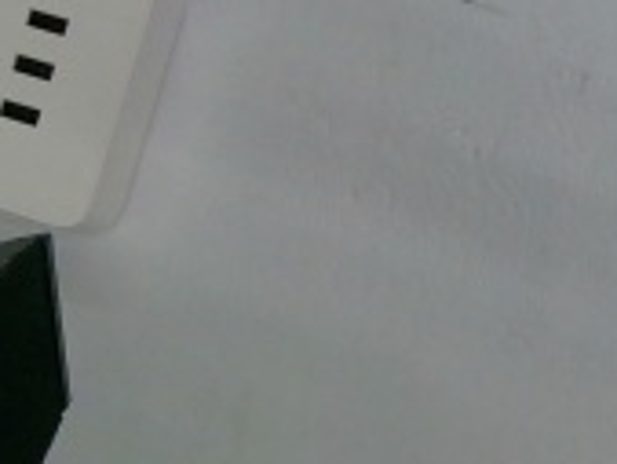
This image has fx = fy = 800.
Query: What's the distance to the point at <509, 272> from the camera position?
[A] 540 mm
[B] 250 mm
Result: B
Query: Range to the point at <286, 20>?
[A] 546 mm
[B] 256 mm
[C] 1168 mm
Result: B
Query: what is distance of the point at <180, 129> to the camera
[A] 551 mm
[B] 258 mm
Result: B
Query: distance camera the point at <359, 82>
[A] 495 mm
[B] 254 mm
Result: B
Query: Taking depth into account, what's the distance between the point at <180, 129> and the point at <509, 272>?
[A] 73 mm
[B] 114 mm
Result: B
